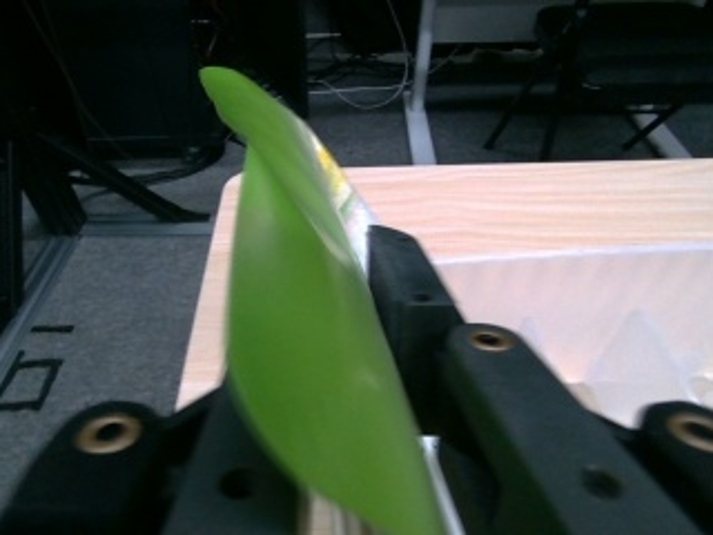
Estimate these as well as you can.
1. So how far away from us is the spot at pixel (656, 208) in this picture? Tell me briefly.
Around 0.37 metres.
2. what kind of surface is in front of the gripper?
It's a light wood-grain tabletop.
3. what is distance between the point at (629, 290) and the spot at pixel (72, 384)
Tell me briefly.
About 1.02 metres, straight-line.
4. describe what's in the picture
A black gripper holds a shiny green packet over a light wooden table with a translucent bin on it, with carpet, cables and a folding chair behind.
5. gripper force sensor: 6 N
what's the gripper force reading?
The gripper force reads 6 N.
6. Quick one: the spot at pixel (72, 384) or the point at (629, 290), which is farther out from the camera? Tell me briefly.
The spot at pixel (72, 384), by depth.
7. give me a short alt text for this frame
Robot gripper holding a green packet above a table.
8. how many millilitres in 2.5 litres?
2500 mL
